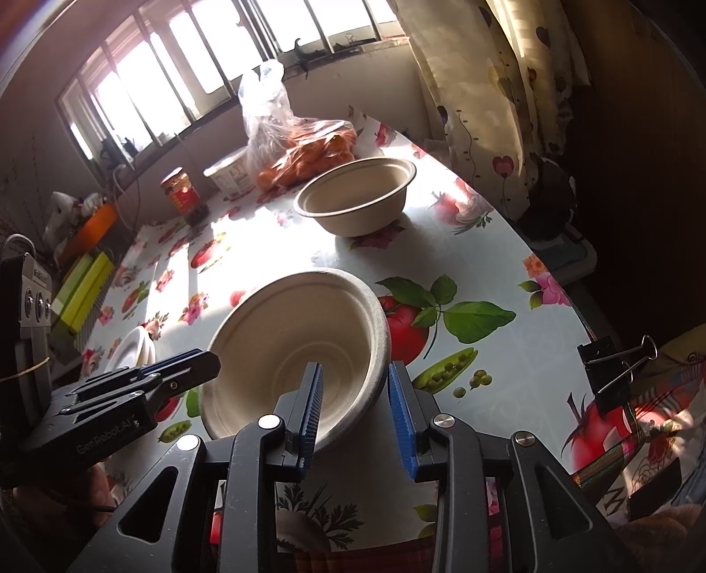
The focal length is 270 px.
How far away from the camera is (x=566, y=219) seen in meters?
0.499

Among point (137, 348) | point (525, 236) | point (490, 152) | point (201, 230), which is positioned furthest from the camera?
point (525, 236)

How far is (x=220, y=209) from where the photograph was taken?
532mm

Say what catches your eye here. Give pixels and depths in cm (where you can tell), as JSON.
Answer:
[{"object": "binder clip", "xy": [613, 366]}, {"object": "beige paper bowl", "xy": [300, 331], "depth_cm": 19.4}]

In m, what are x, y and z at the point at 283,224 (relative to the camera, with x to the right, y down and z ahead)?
(-0.097, -0.106, 0.363)

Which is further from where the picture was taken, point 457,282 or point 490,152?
point 490,152

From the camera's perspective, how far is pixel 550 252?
21.15 inches

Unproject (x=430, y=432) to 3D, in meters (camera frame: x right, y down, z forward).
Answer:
(0.024, 0.040, 0.073)

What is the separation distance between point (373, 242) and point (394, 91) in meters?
0.581

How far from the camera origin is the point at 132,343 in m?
0.293

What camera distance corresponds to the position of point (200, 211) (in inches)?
21.14

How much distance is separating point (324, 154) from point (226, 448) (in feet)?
1.460

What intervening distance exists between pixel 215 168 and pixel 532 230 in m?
0.748

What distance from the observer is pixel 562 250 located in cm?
53.1

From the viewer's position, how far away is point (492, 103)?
1.075 feet

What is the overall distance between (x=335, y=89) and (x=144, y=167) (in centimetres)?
62.0

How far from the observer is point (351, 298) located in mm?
168
